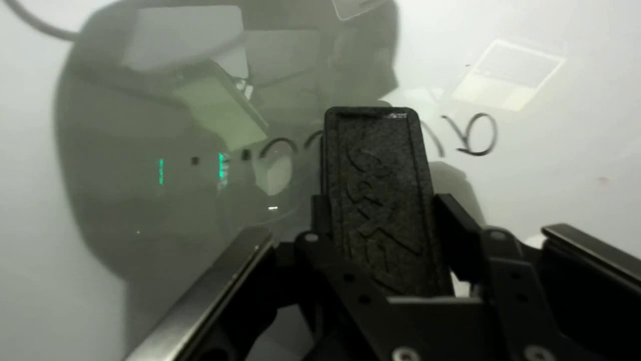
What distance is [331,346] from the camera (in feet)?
0.27

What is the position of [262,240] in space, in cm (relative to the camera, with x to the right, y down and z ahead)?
(-1.8, 1.9, 11.7)

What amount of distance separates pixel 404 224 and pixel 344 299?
7.0 centimetres

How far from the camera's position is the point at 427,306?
9.4 cm

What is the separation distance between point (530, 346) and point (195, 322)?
0.231 ft

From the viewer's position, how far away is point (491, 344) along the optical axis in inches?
3.23

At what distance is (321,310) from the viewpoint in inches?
4.01

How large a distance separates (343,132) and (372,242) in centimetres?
5.4

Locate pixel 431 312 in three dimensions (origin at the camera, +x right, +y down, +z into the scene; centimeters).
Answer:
(2.8, 3.3, 9.1)

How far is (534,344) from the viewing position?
0.235ft

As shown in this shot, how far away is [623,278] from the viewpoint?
0.332ft

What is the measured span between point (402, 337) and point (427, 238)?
79mm

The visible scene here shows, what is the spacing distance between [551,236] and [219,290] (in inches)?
4.21

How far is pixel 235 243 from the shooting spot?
117 millimetres

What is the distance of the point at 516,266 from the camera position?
0.10m

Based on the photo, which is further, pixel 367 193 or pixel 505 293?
pixel 367 193

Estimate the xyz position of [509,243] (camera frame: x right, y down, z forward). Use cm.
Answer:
(6.2, 2.0, 12.0)

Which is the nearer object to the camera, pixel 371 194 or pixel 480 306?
pixel 480 306

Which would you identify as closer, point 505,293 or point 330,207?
point 505,293

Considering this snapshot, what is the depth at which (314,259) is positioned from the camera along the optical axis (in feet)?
0.35

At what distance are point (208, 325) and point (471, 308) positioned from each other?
0.213 feet
